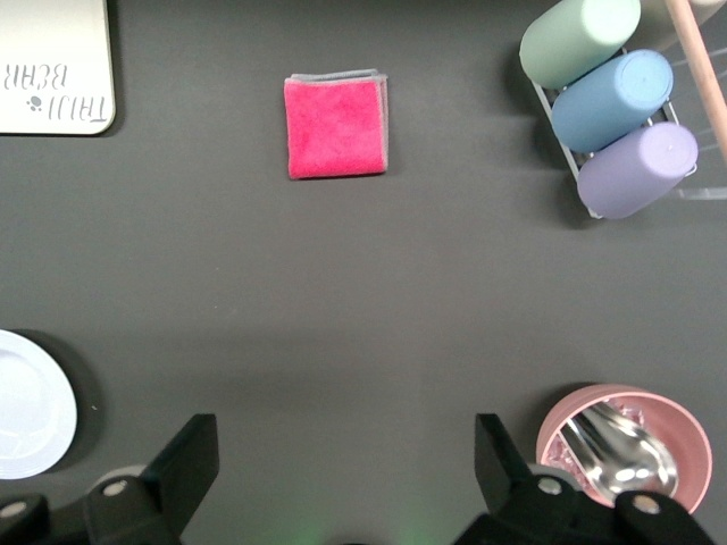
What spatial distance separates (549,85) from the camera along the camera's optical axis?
463 mm

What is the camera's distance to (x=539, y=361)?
584mm

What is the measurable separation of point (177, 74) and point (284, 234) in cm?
23.7

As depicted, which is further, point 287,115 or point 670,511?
point 287,115

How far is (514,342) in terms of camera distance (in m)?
0.581

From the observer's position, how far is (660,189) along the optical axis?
1.302 ft

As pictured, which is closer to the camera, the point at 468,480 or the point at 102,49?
the point at 102,49

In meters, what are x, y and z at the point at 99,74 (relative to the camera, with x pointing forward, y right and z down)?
(0.541, -0.332, -0.248)

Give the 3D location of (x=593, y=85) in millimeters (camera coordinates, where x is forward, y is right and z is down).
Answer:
(404, 210, -175)

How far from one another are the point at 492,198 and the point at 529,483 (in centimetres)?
48.1

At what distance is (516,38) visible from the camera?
0.517 meters

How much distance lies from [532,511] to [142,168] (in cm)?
60.1

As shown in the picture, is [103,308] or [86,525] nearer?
[86,525]

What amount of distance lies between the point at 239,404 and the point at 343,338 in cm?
17.8

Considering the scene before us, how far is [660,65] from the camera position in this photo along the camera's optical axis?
36.8 cm

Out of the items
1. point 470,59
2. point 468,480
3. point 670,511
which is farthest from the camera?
point 468,480

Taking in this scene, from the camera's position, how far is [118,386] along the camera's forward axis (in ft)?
2.030

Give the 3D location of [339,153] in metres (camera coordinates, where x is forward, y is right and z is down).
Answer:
(0.529, -0.033, -0.145)

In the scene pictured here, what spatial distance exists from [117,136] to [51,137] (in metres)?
0.088

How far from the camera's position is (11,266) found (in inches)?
23.47

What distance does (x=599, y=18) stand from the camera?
36.1cm

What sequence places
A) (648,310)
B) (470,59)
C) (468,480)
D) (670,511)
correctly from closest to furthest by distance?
(670,511) < (470,59) < (648,310) < (468,480)

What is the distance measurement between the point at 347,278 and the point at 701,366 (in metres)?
0.482
